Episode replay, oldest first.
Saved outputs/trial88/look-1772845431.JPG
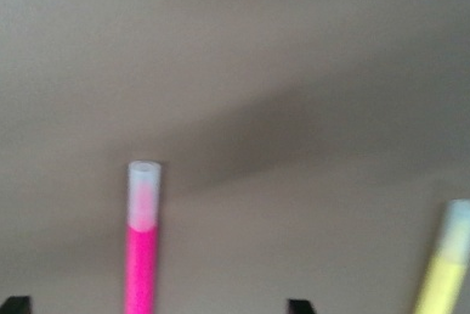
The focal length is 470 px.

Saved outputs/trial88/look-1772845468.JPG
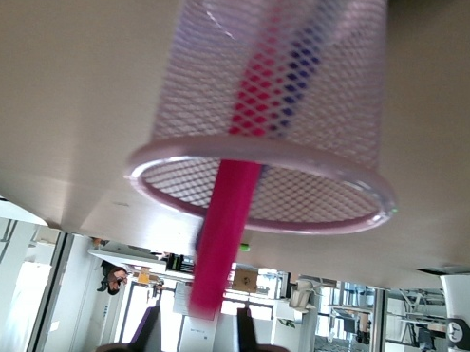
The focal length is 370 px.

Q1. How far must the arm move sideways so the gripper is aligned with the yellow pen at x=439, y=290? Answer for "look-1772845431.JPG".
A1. 159mm right, approximately.

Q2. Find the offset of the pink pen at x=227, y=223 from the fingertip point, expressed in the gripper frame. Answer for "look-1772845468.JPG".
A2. That's 11mm right, 55mm up and 35mm back.

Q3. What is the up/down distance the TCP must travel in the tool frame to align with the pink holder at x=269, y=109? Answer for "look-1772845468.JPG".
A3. 90mm up.

